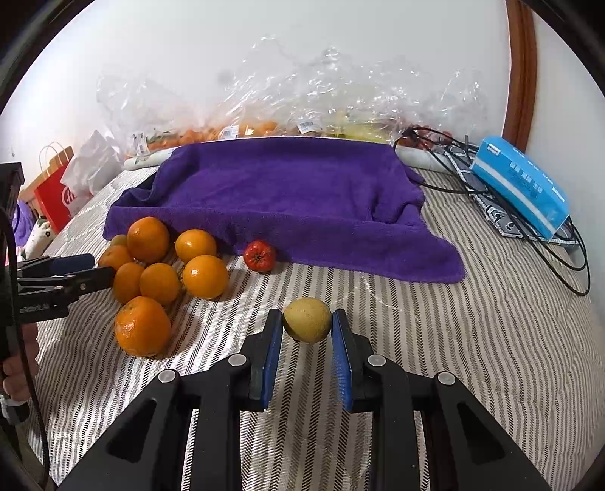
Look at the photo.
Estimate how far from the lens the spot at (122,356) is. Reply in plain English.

Roughly 11.9 cm.

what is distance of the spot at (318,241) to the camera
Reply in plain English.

Looks like 16.9 cm.

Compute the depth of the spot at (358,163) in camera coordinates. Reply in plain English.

It's roughly 29.8 cm from the lens.

